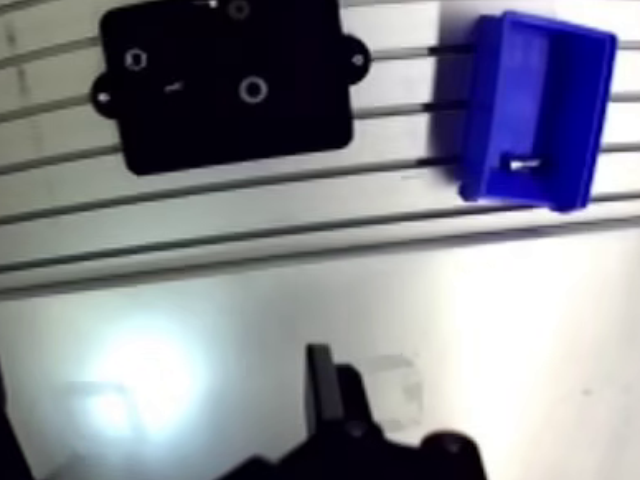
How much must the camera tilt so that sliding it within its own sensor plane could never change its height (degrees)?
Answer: About 20 deg
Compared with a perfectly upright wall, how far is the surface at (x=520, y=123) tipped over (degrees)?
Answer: About 88 deg
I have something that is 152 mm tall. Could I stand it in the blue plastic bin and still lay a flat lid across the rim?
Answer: No
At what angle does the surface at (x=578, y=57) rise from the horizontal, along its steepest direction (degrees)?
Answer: About 82 deg
